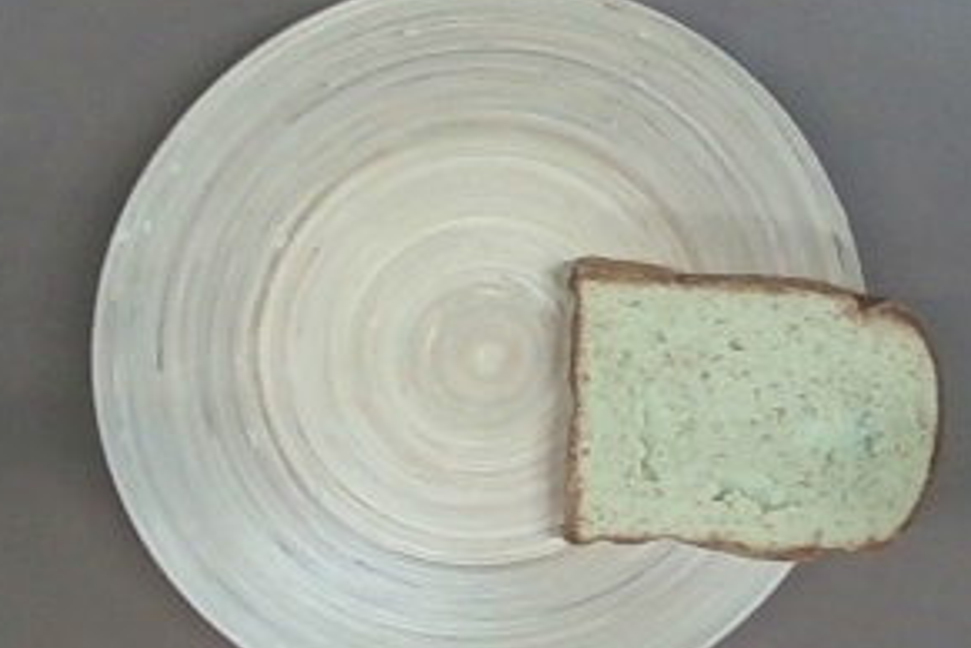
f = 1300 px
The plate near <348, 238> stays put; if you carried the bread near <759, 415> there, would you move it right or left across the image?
left
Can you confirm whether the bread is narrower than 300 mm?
Yes
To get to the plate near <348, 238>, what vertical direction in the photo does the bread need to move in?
up
